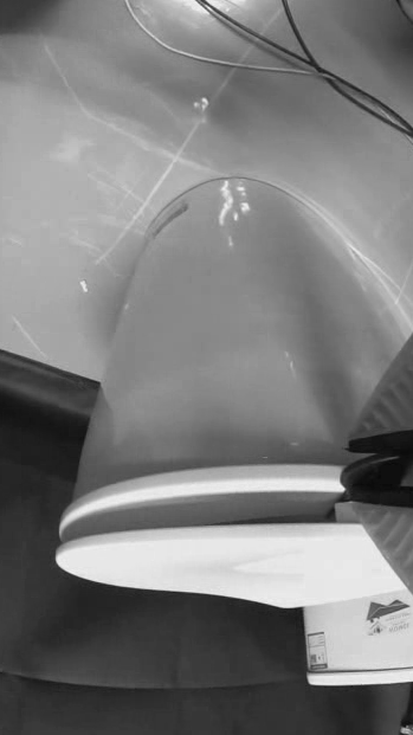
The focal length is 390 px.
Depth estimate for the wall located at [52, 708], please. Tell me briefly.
15.3 in.
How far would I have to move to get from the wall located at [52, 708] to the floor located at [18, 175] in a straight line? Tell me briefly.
30.4 in
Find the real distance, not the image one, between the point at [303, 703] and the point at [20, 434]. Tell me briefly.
Roughly 36.7 in in a straight line.
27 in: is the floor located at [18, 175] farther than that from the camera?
No.
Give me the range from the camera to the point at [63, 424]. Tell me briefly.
About 27.6 in.
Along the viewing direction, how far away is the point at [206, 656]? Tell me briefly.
Roughly 23.2 in from the viewpoint.
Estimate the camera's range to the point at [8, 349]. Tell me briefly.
25.1 in.
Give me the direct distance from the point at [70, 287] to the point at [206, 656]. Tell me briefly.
27.9 in or so.
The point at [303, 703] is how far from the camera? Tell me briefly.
I'd say 24.4 in.
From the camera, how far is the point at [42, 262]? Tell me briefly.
19.3 in, roughly.
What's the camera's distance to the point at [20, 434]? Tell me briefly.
Roughly 25.1 in.
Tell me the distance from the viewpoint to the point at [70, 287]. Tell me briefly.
Its depth is about 20.9 in.
